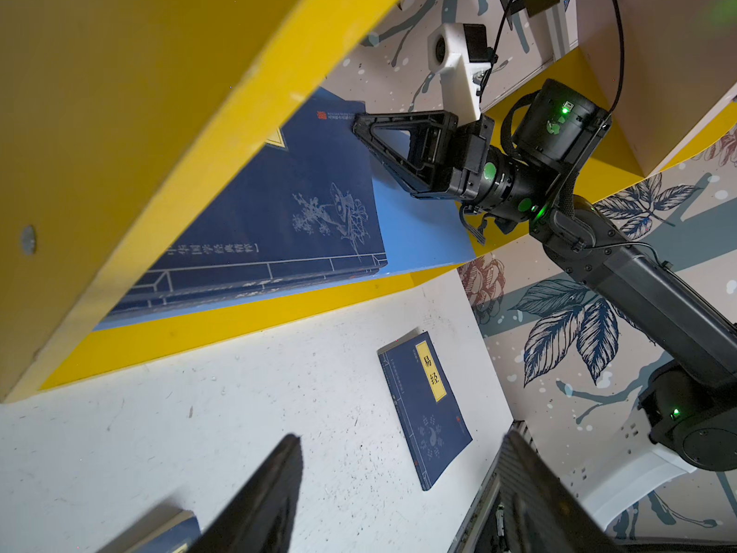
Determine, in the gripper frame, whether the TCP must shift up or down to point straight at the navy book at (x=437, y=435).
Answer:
down
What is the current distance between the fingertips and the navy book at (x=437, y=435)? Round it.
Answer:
44 centimetres
